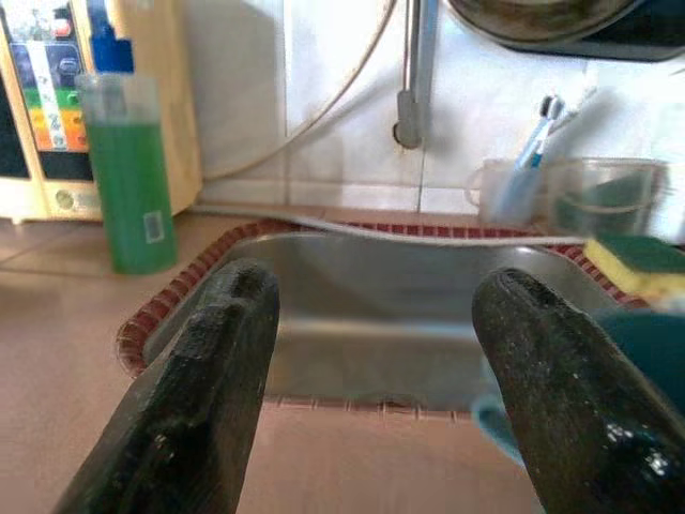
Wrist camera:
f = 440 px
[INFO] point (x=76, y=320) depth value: 32.7 centimeters
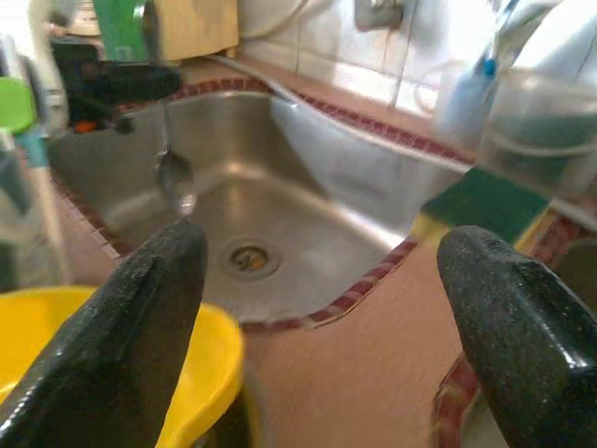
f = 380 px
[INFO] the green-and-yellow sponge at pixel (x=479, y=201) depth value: 29.3 centimeters
